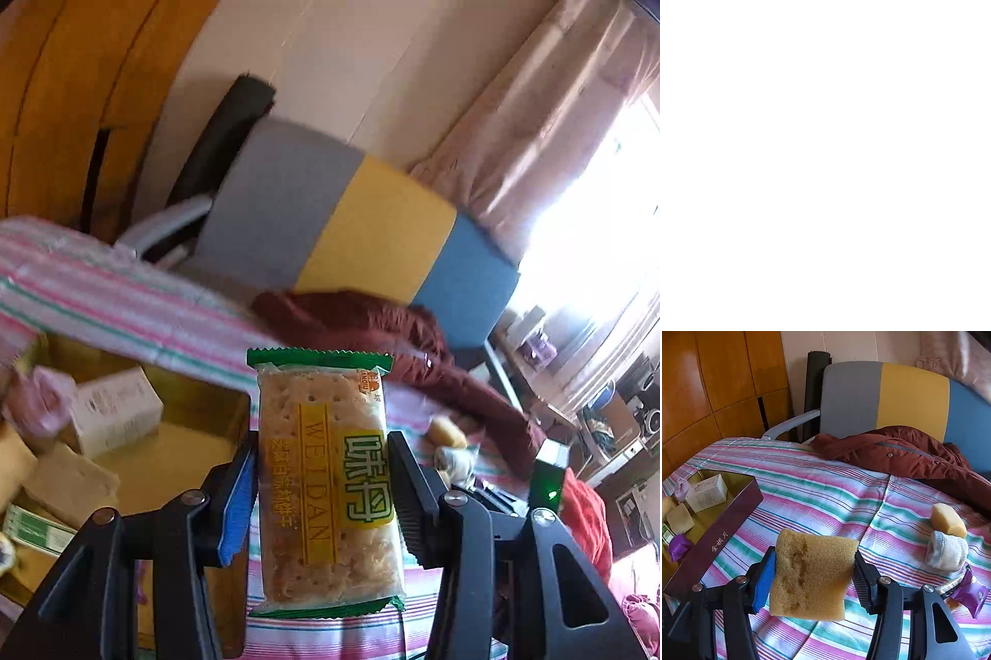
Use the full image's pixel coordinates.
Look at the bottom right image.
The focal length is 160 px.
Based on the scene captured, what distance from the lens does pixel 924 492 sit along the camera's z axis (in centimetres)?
29.6

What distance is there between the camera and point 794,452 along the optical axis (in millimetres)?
432

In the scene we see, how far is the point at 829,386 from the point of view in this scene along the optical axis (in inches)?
31.10

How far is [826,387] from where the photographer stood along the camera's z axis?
2.644 ft

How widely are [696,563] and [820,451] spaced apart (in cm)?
35.8

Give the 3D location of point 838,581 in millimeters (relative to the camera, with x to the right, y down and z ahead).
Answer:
(9, 57, 92)

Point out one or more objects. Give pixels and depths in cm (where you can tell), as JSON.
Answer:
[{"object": "grey-yellow-blue chair", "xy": [889, 399], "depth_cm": 65.1}, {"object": "flat tan-yellow sponge square", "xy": [813, 571], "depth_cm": 9.6}, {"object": "dark red padded jacket", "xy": [902, 452], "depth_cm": 30.1}, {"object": "yellow sponge block", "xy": [948, 519]}, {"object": "purple foil snack packet", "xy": [972, 594]}, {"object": "white carton", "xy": [707, 493], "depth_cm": 26.3}]

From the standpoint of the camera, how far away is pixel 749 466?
0.405 meters

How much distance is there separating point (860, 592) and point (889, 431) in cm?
41.5

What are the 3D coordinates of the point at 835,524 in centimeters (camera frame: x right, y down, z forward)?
(1.5, 4.7, 25.3)

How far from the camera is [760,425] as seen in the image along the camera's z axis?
107.7cm

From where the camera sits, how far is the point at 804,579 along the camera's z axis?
9.4cm

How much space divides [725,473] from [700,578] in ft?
0.778

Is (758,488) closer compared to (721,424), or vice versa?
(758,488)

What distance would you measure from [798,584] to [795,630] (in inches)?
3.99

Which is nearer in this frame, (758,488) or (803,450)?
(758,488)

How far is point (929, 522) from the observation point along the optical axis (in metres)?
0.237

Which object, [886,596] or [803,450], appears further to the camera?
[803,450]
